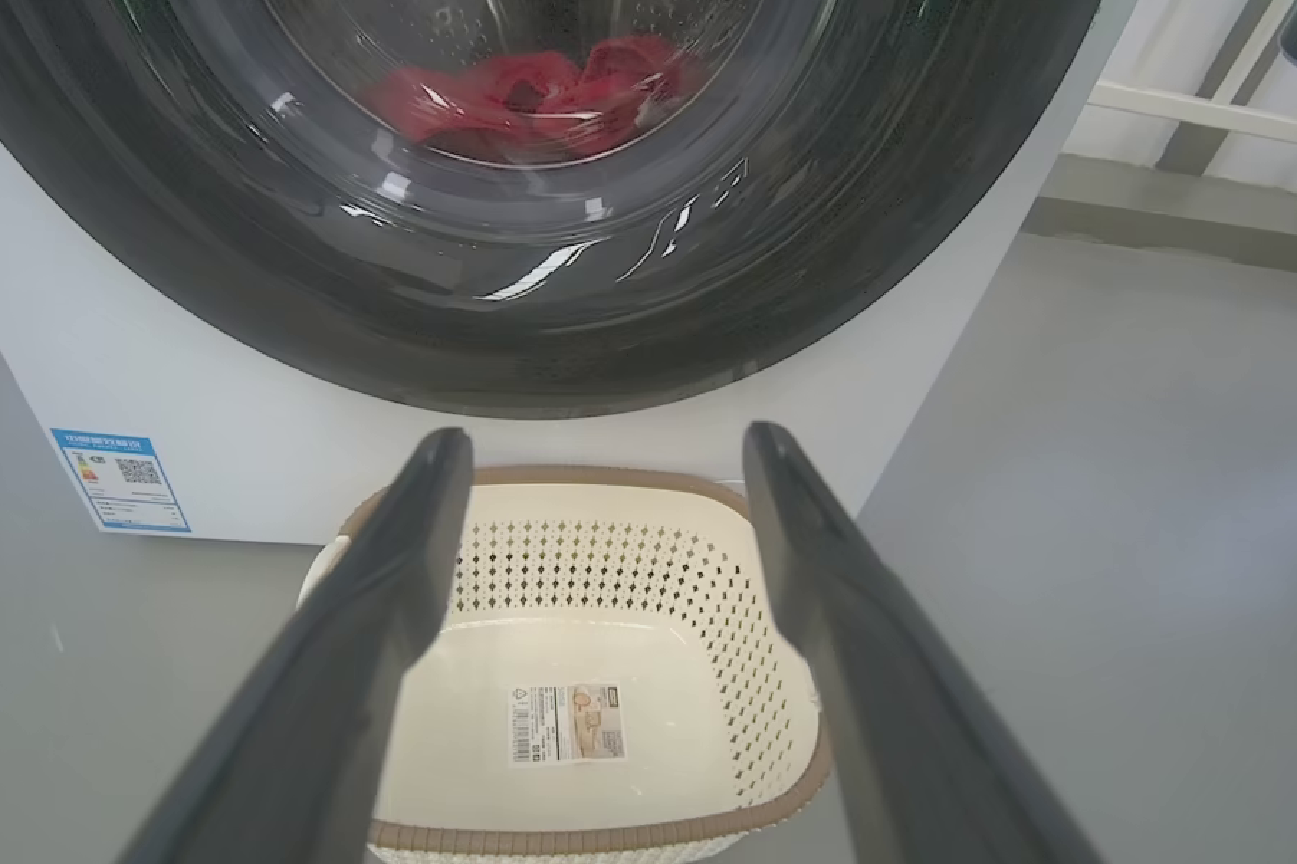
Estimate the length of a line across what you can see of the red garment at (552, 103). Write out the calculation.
Actual size ≈ 17.8 cm
Edges: (392, 126), (696, 84)
Size in pixels = sqrt((696 - 392)^2 + (126 - 84)^2) = 307 px
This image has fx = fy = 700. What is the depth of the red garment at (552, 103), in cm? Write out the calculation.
Distance = focal length * actual size / size in pixels = 700 * 17.8 / 307 = 40.6 cm
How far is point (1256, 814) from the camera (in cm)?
51.8
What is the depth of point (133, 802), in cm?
42.7
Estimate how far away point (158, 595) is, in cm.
53.7
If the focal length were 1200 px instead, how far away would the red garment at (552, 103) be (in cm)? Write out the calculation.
Distance = focal length * actual size / size in pixels = 1200 * 17.8 / 307 = 69.6 cm
